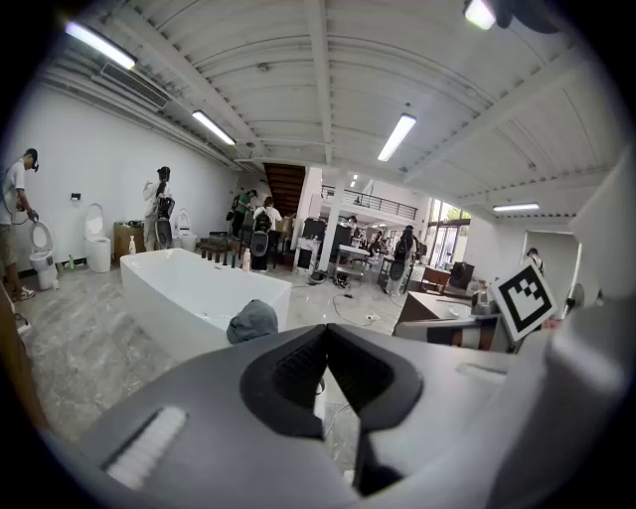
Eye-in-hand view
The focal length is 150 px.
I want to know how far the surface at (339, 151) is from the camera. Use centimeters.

282.3

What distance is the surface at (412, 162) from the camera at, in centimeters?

247.2

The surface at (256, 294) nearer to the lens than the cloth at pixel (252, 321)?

No.

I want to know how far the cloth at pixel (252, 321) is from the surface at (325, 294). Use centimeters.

192.3

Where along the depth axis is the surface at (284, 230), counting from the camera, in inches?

134.0

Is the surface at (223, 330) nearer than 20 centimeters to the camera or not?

No.

